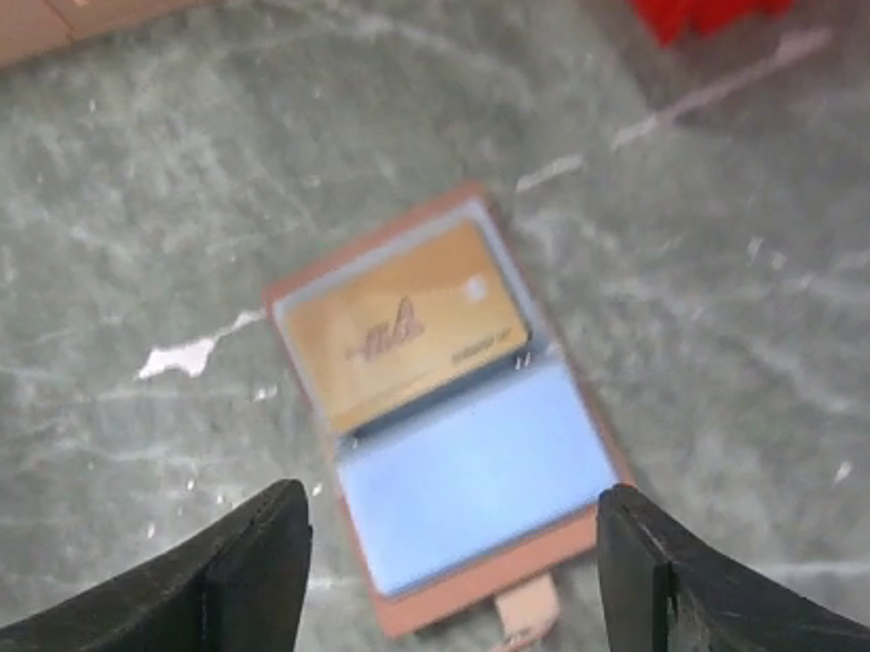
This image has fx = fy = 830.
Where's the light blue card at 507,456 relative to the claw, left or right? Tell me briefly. Easy: right.
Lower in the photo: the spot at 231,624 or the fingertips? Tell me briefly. In the photo, the spot at 231,624 appears lower than the fingertips.
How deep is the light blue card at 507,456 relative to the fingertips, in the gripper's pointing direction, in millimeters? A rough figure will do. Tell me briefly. 97 millimeters ahead.
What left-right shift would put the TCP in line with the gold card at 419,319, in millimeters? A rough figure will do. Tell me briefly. Approximately 23 millimeters left.
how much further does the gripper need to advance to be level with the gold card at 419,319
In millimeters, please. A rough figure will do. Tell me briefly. It's 147 millimeters.
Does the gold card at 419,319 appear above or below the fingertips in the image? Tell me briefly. In the image, the gold card at 419,319 is above the fingertips.
